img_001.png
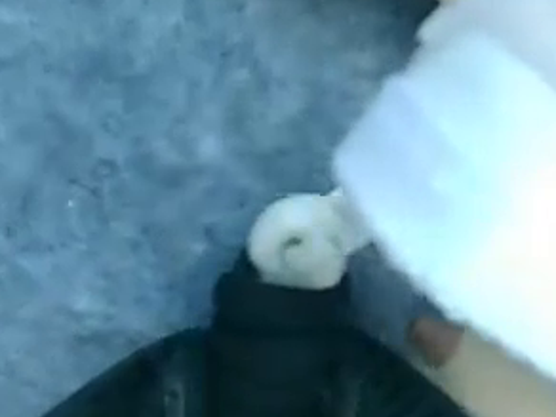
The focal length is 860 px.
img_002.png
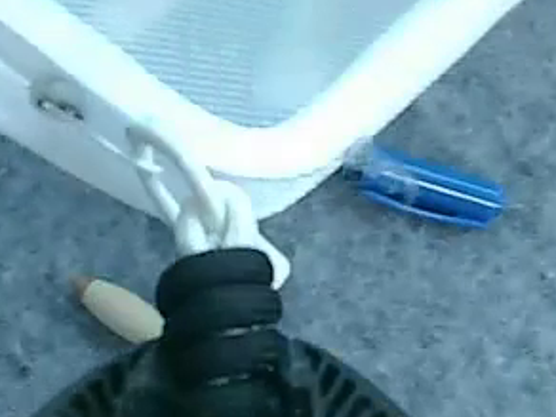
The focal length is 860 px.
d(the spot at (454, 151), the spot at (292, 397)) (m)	0.150
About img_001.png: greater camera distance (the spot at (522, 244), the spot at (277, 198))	spot at (277, 198)
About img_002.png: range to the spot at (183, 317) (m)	0.121
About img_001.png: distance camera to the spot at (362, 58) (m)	0.106
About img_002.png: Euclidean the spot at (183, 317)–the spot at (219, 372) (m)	0.010
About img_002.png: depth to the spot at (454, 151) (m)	0.250
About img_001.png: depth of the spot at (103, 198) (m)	0.113
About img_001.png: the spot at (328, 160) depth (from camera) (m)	0.110
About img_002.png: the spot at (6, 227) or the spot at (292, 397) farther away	spot at (6, 227)
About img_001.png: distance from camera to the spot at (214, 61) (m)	0.107
